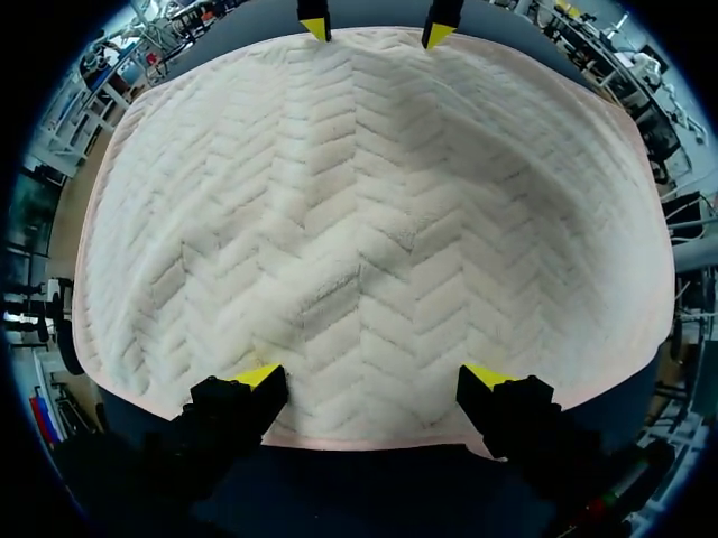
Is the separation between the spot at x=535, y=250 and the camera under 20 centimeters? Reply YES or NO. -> YES.
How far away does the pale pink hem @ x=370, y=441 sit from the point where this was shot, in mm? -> 98 millimeters or so.
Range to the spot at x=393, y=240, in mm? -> 107 millimeters from the camera.
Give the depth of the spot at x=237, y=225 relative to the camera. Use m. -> About 0.105 meters from the camera.
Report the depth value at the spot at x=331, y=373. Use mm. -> I'd estimate 101 millimeters.
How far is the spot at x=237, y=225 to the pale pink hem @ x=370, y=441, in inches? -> About 5.0 inches.
